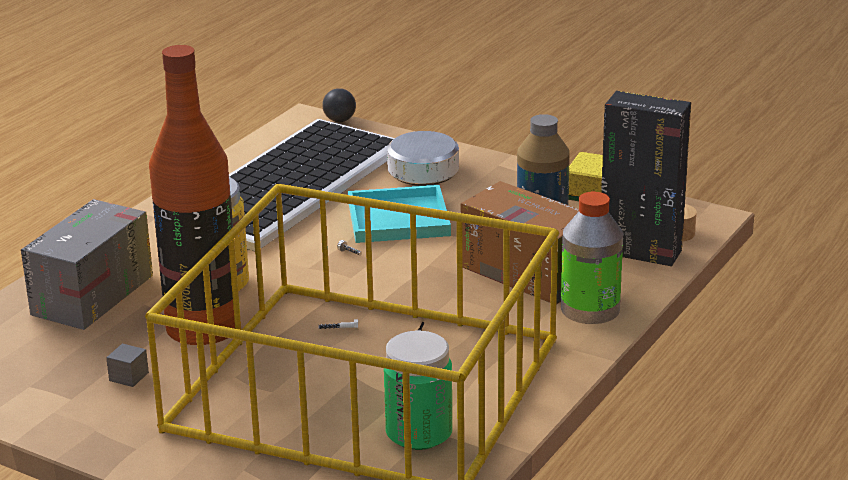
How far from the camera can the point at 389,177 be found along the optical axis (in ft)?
6.706

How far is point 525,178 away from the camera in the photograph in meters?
1.893

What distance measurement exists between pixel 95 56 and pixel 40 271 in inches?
109.22

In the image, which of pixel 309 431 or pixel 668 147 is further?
pixel 668 147

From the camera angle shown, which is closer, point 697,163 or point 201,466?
point 201,466

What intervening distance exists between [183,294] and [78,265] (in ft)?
0.373

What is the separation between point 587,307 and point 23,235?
209.9 cm

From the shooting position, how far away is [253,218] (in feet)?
5.562

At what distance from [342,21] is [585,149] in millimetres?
1002

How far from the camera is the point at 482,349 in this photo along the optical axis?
147.1 centimetres

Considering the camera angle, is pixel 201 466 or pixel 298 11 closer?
pixel 201 466

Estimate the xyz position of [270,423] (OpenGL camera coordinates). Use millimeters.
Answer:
(-143, -171, -1599)

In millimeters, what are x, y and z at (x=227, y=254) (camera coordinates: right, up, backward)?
(-193, -14, -1694)

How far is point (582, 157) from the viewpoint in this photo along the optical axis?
1.999 metres

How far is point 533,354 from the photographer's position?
1.696 m

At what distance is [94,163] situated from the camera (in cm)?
387.6

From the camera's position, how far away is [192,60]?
5.276ft
